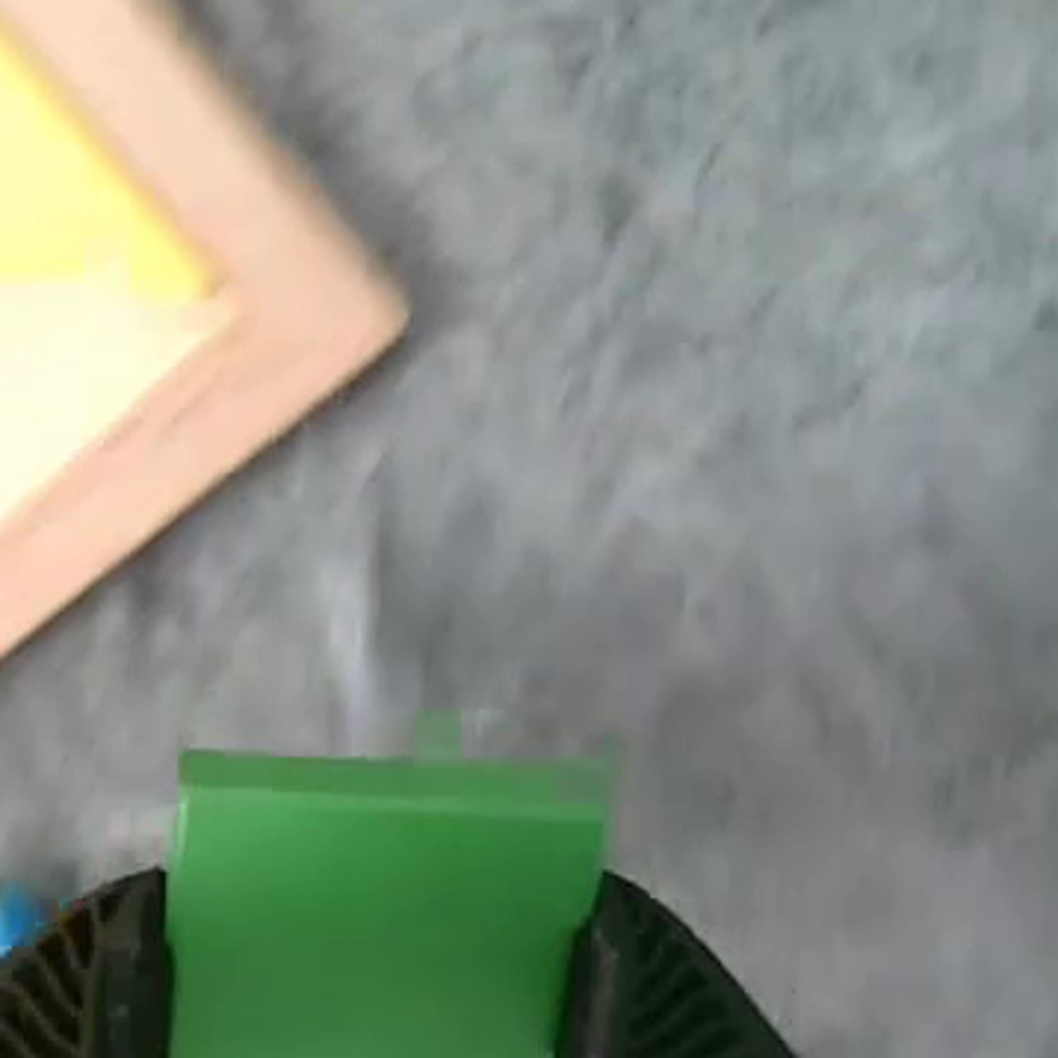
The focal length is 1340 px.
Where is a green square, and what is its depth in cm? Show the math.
Position in the image: (367, 938)
Opposite edges: (170, 941), (568, 960)
Size in pixels = √((568 - 170)² + (960 - 941)²) = 398 px
Real size ≈ 3.6 cm
Depth = focal length × real size / size in pixels = 1340 × 3.6 / 398 = 12.1 cm
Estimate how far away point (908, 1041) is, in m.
0.176
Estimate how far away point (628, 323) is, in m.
0.132
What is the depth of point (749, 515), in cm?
14.1
